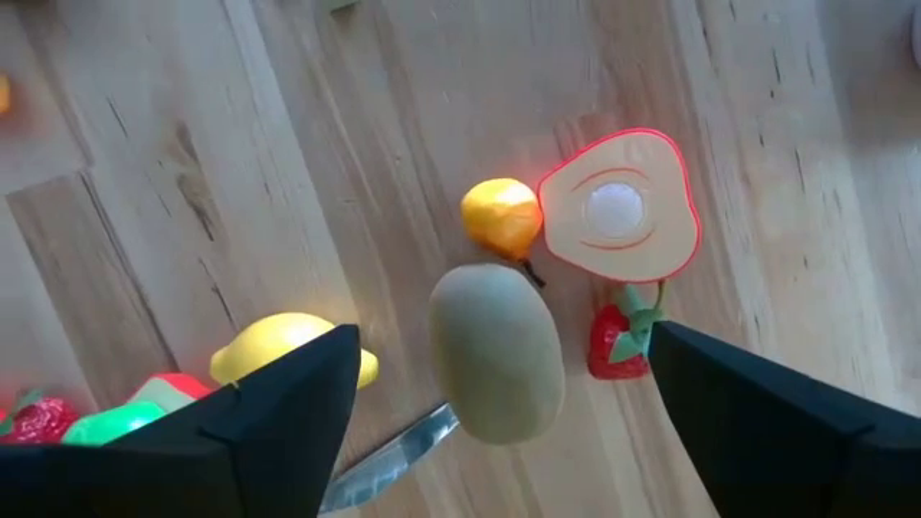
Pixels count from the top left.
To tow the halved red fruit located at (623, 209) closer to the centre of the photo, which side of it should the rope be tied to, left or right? Left.
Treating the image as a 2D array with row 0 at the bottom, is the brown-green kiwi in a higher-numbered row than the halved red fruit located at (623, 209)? No.
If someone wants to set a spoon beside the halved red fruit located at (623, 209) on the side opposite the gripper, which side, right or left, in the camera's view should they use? Right.
